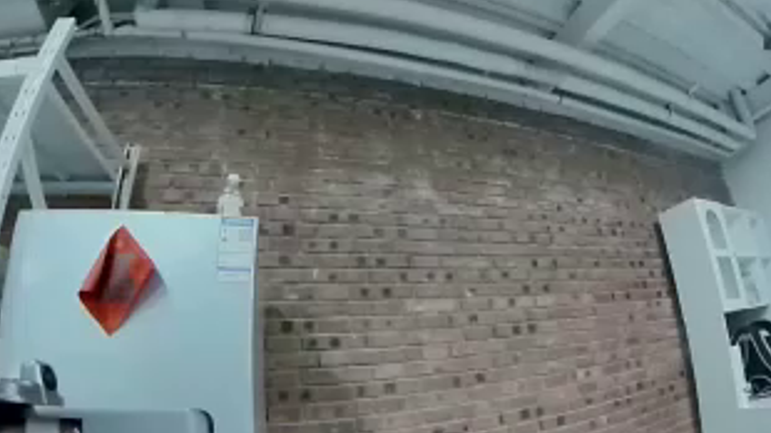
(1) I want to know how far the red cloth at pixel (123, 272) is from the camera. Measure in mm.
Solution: 553
